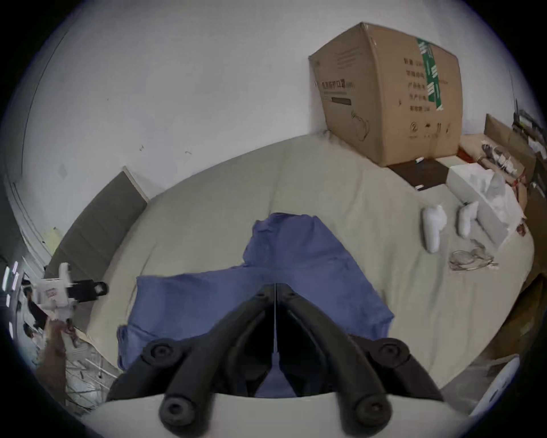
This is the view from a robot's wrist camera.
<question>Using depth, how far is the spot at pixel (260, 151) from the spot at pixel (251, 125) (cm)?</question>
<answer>18.2 cm.</answer>
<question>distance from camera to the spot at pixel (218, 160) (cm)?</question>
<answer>100.6 cm.</answer>
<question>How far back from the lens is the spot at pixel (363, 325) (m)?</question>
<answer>0.186 m.</answer>
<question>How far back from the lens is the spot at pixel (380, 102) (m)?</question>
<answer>0.324 m.</answer>
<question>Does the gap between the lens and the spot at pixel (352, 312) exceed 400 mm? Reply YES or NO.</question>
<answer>NO.</answer>
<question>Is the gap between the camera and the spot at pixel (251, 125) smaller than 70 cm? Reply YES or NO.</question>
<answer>NO.</answer>
